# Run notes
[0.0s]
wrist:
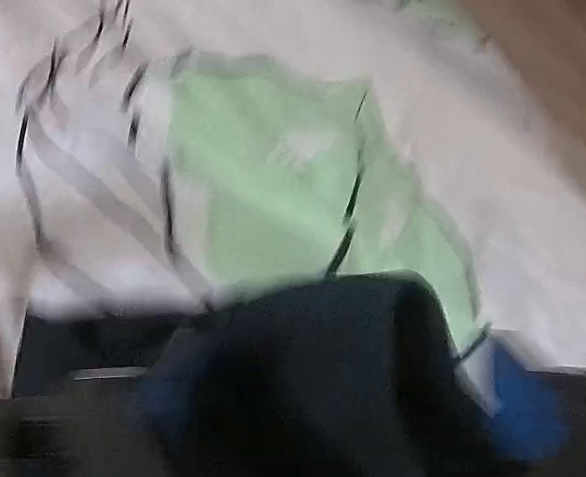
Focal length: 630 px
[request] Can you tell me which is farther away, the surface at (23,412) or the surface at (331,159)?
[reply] the surface at (331,159)
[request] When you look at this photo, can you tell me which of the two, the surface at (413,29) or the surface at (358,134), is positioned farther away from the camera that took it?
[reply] the surface at (413,29)
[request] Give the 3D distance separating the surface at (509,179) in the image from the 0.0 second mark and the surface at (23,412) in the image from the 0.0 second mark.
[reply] 0.468m
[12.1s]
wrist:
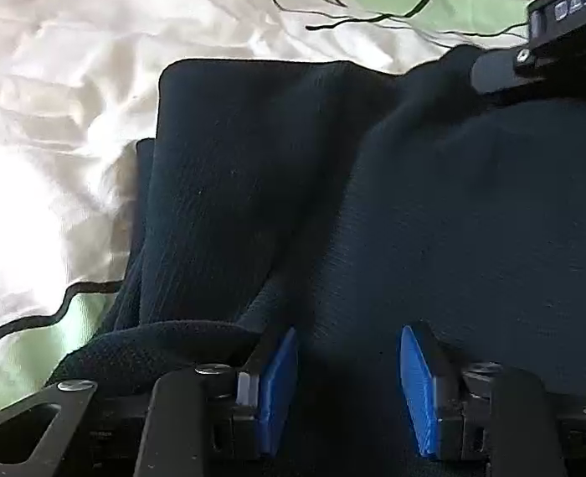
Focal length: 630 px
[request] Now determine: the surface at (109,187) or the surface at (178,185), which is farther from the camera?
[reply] the surface at (109,187)
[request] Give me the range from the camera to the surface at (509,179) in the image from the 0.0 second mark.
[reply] 0.493m
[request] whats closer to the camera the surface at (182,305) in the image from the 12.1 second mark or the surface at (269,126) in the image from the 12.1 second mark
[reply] the surface at (182,305) in the image from the 12.1 second mark
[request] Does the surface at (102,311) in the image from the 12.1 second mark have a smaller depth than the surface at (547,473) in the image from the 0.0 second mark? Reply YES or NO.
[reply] NO
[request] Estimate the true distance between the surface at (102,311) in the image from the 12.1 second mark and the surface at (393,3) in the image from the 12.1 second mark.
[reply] 0.376m
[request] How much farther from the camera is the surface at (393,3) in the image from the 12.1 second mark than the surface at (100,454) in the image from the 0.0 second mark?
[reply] 0.385m
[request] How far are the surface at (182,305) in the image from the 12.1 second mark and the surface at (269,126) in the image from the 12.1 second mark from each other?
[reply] 0.063m
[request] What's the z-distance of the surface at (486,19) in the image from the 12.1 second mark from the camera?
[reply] 0.464m
